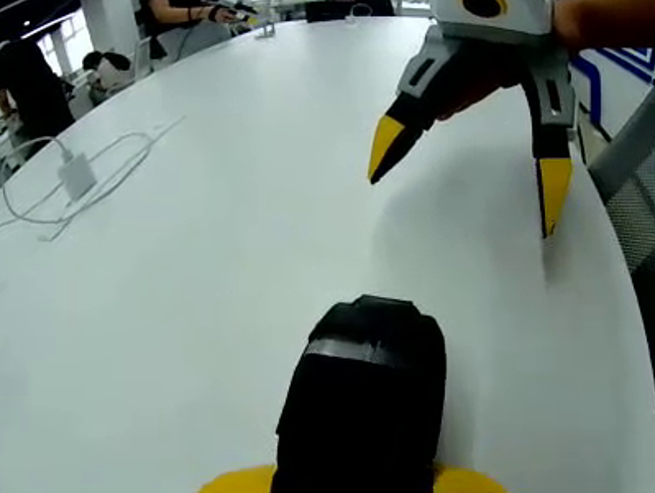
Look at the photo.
depth of the spot at pixel (486, 184)
A. 16.0 cm
B. 29.4 cm
-> B.
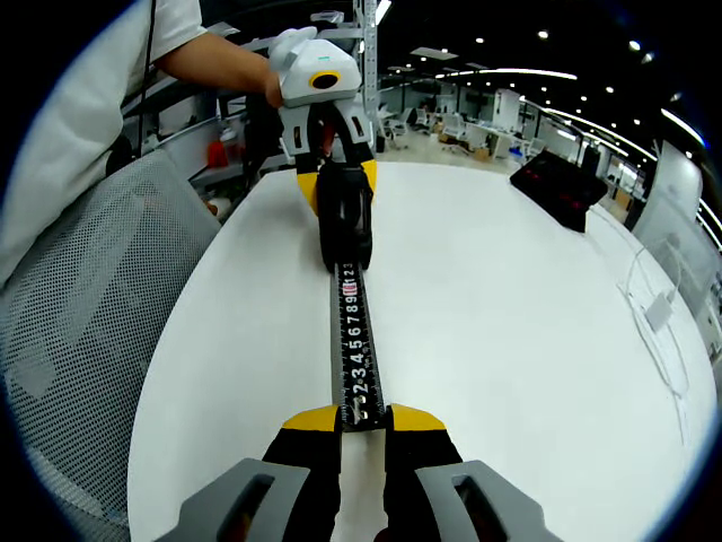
depth of the case @ (344, 216)
A. 11.8 cm
B. 5.1 cm
C. 18.1 cm
D. 7.7 cm
-> C.
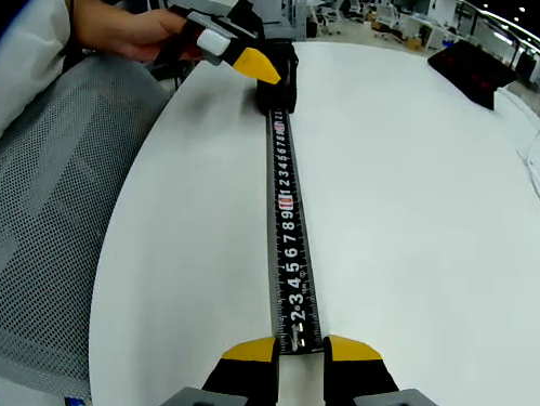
depth of the spot at pixel (451, 236)
A. 14.2 cm
B. 20.1 cm
C. 28.3 cm
D. 40.0 cm
-> A.
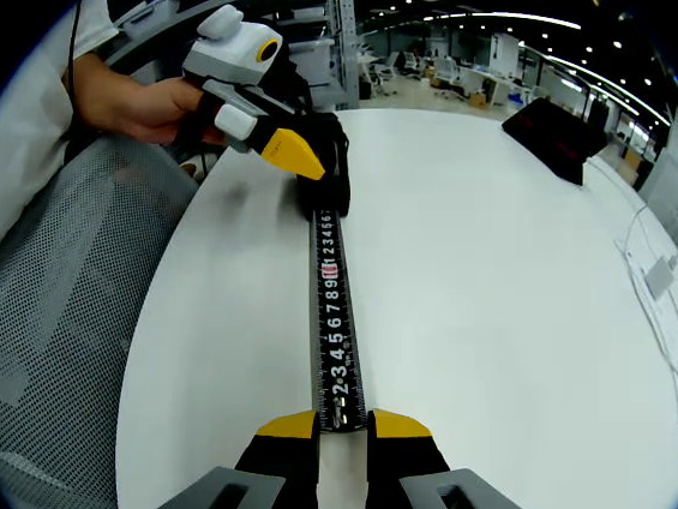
depth of the blade @ (331, 316)
A. 14.5 cm
B. 27.2 cm
C. 50.8 cm
-> A.
